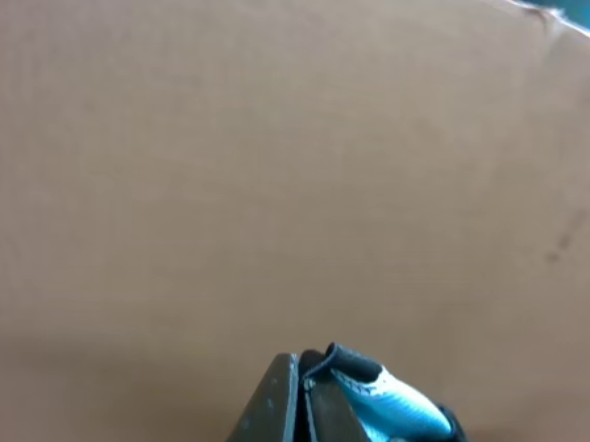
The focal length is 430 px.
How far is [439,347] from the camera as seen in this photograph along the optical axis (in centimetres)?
56.7

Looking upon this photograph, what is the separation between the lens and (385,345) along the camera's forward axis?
21.15 inches

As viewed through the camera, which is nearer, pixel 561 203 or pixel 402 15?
pixel 402 15

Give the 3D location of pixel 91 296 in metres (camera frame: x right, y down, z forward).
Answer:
(-0.191, 0.071, 0.402)

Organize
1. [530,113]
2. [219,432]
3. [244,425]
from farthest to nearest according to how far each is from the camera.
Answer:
1. [219,432]
2. [530,113]
3. [244,425]

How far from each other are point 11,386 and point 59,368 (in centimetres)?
5.0

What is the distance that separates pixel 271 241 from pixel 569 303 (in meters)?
0.46

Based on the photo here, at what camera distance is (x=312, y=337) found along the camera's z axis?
1.628 feet

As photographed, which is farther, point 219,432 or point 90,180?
point 219,432

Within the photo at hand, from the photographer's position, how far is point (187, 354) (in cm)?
46.4

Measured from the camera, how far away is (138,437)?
51.1cm

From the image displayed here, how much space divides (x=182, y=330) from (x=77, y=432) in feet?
0.61

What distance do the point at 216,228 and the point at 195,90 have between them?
0.13m

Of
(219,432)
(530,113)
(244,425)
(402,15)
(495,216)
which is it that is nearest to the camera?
(244,425)

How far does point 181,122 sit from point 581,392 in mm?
794

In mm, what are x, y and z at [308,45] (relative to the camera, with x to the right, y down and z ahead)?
(11, -138, 337)

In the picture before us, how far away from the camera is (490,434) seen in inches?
28.22

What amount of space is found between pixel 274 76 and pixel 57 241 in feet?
0.76

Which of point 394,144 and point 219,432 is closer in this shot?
point 394,144

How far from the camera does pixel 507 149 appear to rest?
43.4cm

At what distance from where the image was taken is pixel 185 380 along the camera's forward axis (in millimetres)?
481

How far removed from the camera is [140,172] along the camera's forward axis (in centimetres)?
35.6

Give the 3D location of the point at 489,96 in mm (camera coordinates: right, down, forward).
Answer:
(182, -117, 397)
